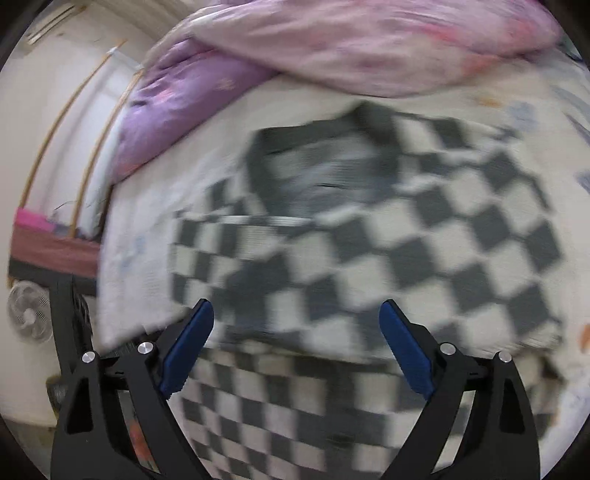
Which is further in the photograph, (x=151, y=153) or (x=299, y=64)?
(x=151, y=153)

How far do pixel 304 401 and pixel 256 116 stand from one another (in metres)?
0.527

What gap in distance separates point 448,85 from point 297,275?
391 millimetres

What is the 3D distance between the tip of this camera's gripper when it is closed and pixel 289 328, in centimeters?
17.0

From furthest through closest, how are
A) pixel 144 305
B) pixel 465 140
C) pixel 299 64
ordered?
pixel 144 305, pixel 299 64, pixel 465 140

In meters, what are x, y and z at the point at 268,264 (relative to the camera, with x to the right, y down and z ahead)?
(-0.037, 0.031, 0.322)

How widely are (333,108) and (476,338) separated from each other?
1.312 feet

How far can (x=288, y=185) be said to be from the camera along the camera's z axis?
33.7 cm

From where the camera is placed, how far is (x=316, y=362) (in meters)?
0.255

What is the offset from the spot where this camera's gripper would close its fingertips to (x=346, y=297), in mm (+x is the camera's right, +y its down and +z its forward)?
(59, 28, 131)

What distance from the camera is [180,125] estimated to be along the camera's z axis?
0.514 metres

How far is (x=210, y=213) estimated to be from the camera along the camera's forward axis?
41.1 cm

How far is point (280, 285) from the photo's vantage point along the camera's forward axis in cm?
30.4

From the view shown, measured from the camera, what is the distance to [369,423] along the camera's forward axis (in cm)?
20.0

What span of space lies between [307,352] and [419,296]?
0.498ft

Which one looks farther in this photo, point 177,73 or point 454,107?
point 177,73

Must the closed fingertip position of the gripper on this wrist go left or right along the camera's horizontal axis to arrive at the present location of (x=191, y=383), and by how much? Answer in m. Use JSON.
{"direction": "left", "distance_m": 0.213}

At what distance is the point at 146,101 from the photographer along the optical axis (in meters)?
0.670

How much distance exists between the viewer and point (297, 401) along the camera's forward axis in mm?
254

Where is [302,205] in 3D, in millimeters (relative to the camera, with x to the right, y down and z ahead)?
(10, -53, 321)

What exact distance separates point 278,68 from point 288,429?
63.8 cm

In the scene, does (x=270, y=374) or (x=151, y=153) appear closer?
(x=270, y=374)

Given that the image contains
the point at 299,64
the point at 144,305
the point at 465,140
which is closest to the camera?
the point at 465,140

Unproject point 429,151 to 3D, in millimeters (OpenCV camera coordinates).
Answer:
(183, -124, 252)

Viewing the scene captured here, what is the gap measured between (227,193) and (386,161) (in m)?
0.277

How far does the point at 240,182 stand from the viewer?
0.385 metres

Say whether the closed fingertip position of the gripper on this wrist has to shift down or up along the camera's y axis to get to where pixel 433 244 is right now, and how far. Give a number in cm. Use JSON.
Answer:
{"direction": "up", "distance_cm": 3.5}
